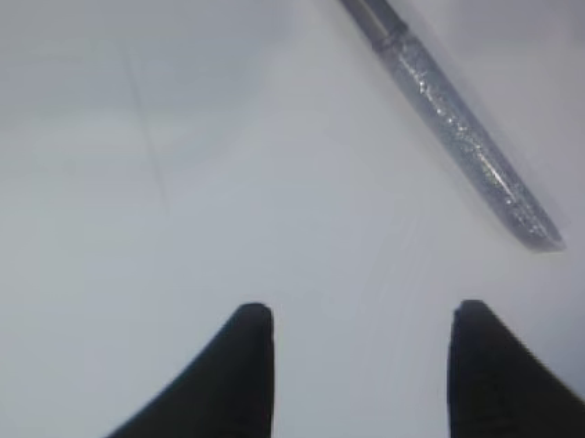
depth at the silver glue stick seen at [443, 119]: 8.9 in
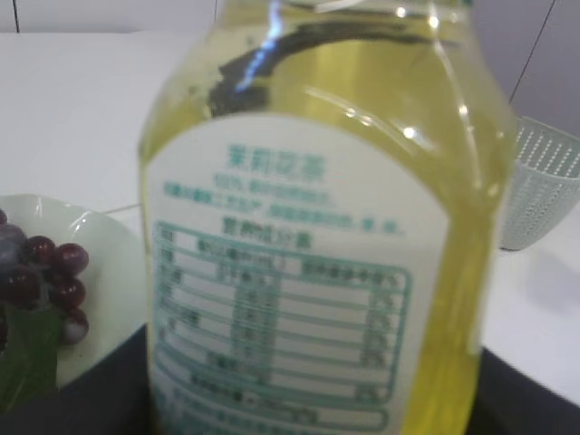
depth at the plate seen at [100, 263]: 10.8 in
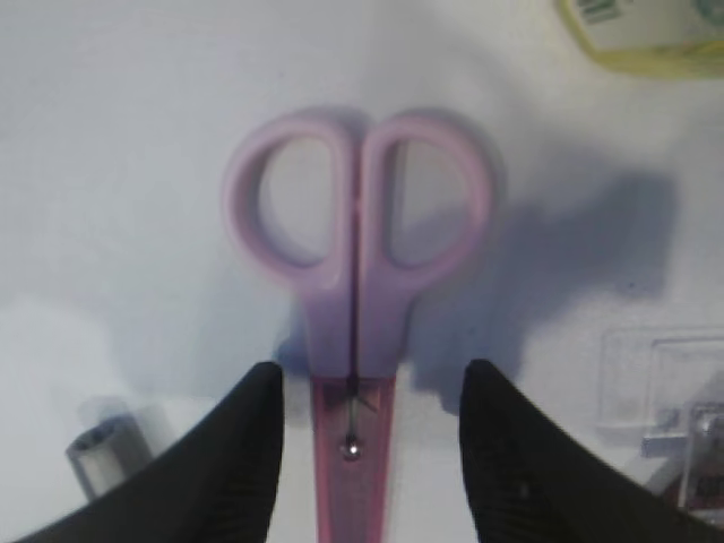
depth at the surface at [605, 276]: 4.6 in
